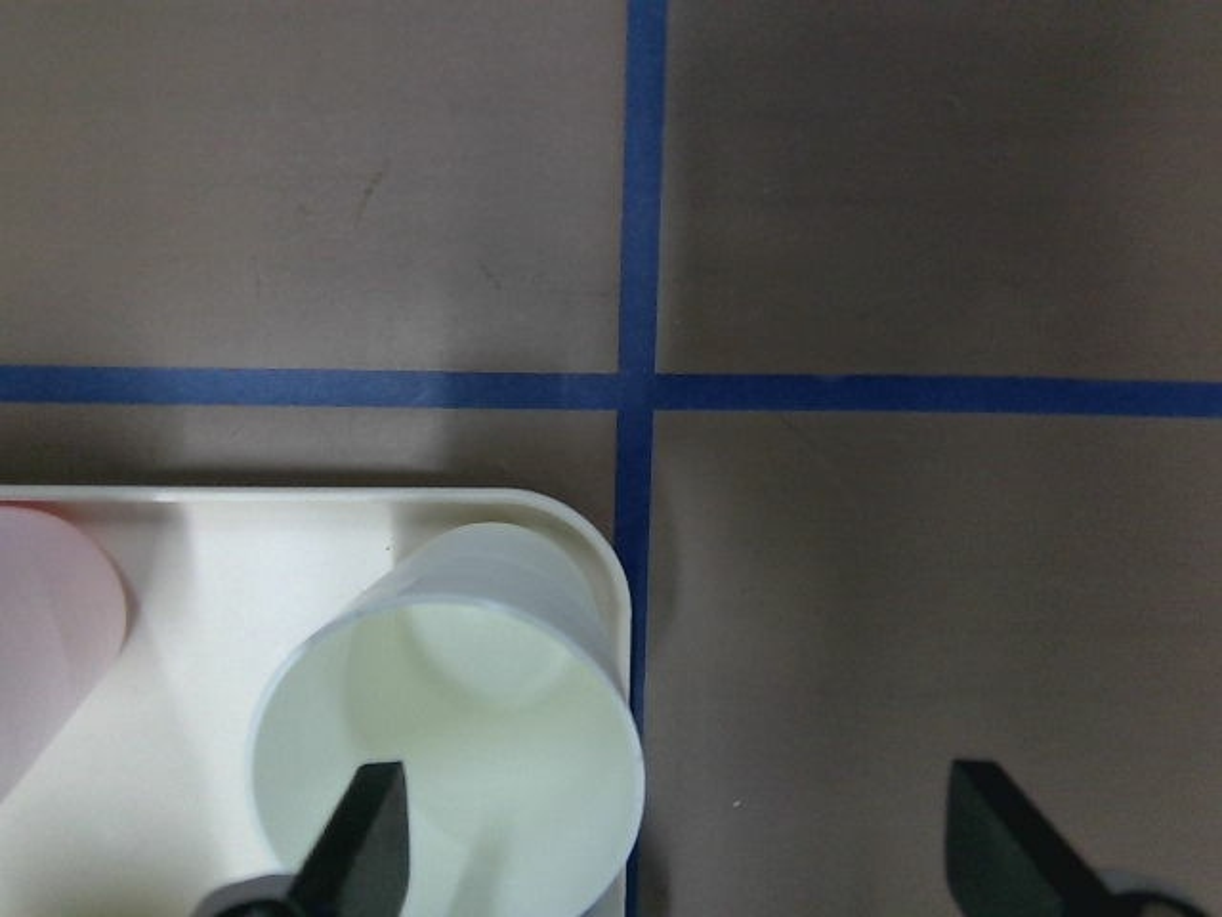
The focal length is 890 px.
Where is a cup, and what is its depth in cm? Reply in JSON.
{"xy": [468, 667], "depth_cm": 25.5}
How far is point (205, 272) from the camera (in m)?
0.230
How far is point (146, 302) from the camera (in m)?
0.232
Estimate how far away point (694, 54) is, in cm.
22.1
